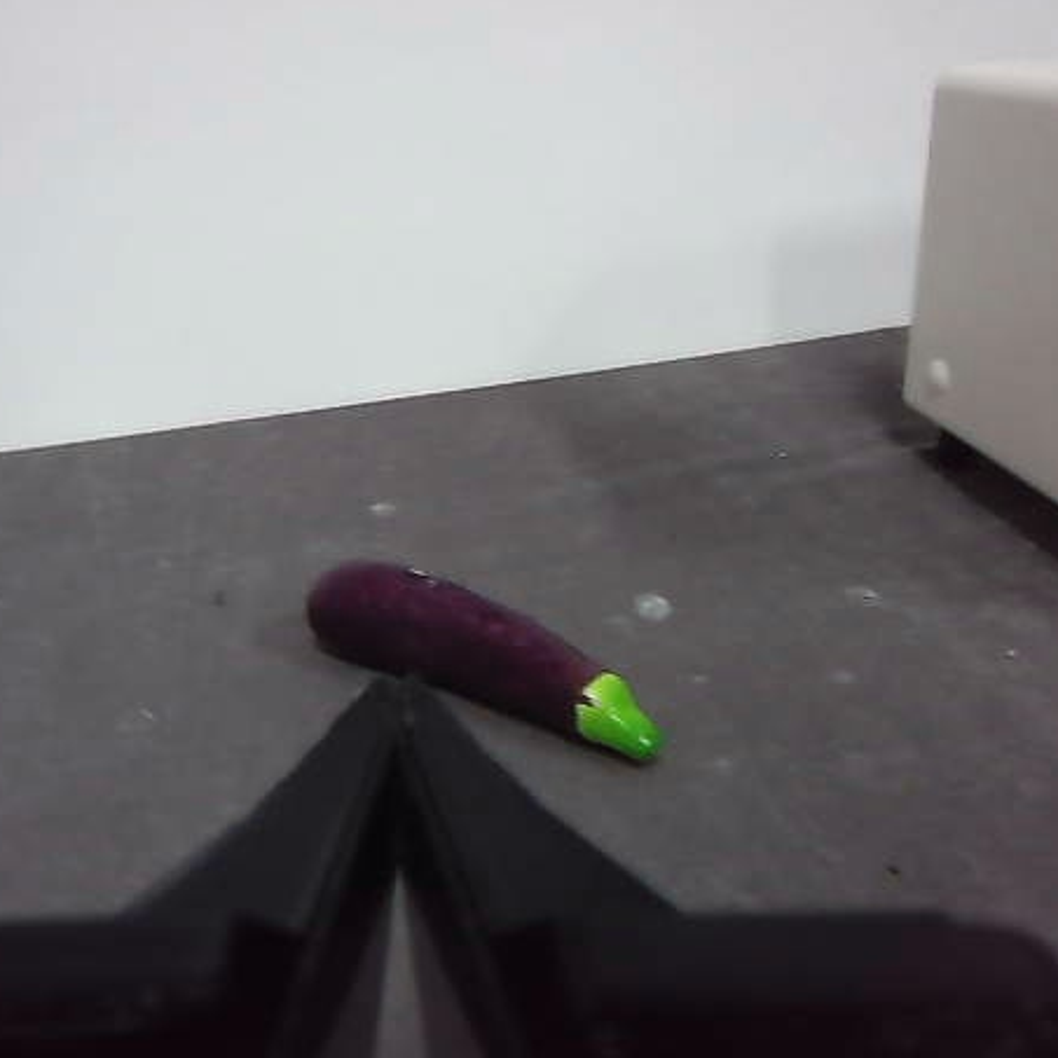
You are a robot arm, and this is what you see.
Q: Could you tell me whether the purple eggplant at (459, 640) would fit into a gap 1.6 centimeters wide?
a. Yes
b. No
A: b. No
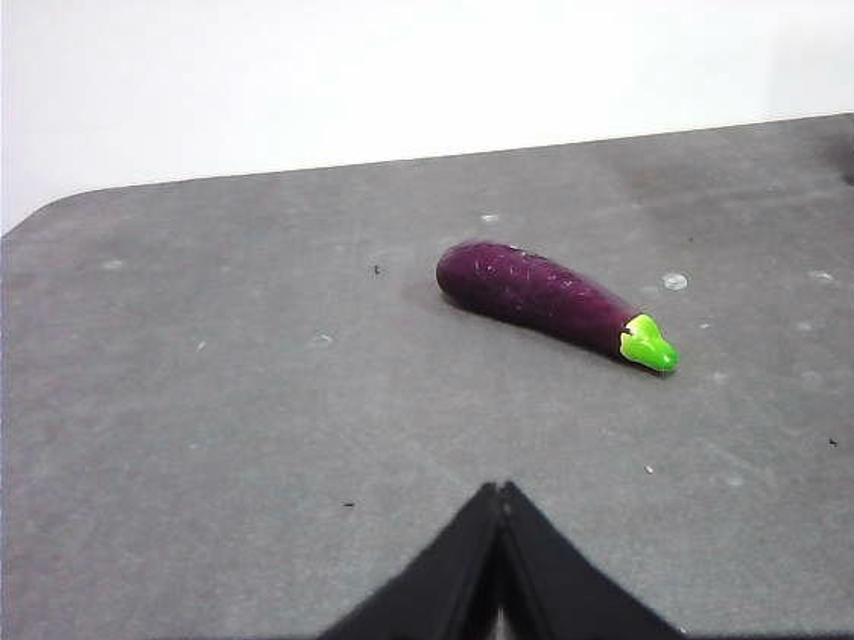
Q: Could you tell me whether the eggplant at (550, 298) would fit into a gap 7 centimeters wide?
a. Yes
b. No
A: a. Yes
